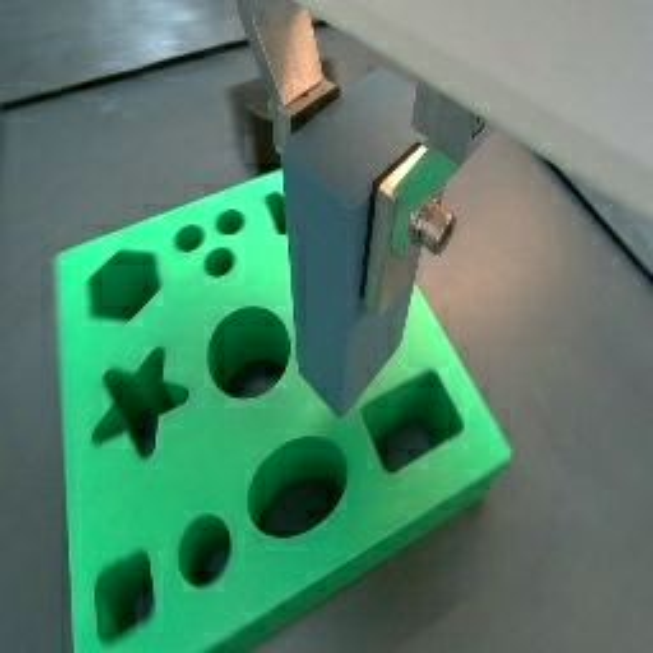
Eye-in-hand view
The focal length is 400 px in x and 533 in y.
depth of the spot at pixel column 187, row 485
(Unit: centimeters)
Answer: Approximately 21.4 cm
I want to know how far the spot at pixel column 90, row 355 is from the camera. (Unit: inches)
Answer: Approximately 9.9 in
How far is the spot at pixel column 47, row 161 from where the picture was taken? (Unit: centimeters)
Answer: Approximately 42.0 cm
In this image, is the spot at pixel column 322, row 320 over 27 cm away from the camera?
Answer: No
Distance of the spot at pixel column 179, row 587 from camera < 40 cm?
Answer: Yes
